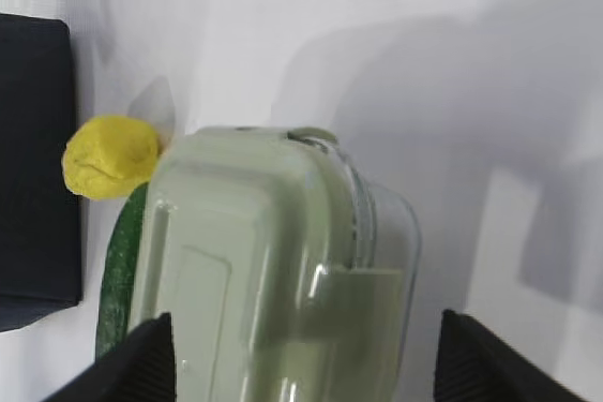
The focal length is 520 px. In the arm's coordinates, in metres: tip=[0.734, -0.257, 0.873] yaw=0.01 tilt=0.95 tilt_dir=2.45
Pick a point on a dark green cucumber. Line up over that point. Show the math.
Dark green cucumber: pixel (123, 247)
Spot straight below the gripper: (343, 344)
Error right in the image ~ -0.160 m
Error up in the image ~ 0.039 m
Image right, in the arm's axes = (cos(yaw), sin(yaw)) = (cos(0.01), sin(0.01)) = (1.000, 0.010)
Image up, in the arm's axes = (-sin(yaw), cos(yaw)) = (-0.010, 1.000)
Move = error right * image right + error up * image up = -0.160 * (1.000, 0.010) + 0.039 * (-0.010, 1.000) = (-0.160, 0.037) m
New position = tip + move = (0.734, -0.257) + (-0.160, 0.037) = (0.574, -0.220) m
Distance to move = sqrt((-0.160)**2 + 0.037**2) = 0.164 m
Lined up already (within 0.02 m)? 0.164 >= 0.02, so no
